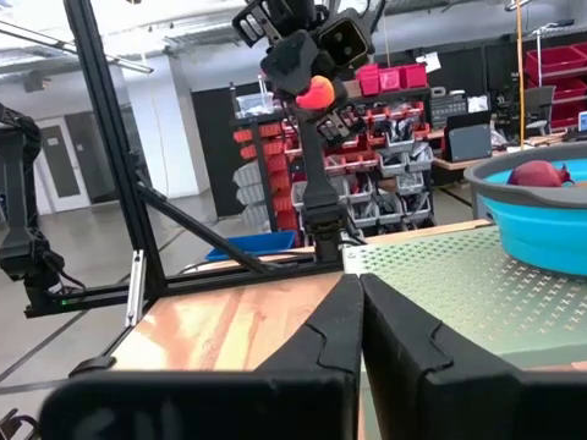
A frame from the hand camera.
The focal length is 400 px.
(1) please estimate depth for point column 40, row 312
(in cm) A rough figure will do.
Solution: 84 cm
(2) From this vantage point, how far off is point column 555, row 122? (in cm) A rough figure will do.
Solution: 357 cm
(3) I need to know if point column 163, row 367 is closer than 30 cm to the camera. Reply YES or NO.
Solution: NO
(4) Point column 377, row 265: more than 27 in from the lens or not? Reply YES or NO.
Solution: NO
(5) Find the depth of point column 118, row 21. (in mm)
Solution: 4502 mm
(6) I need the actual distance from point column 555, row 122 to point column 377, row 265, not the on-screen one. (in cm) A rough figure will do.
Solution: 410 cm
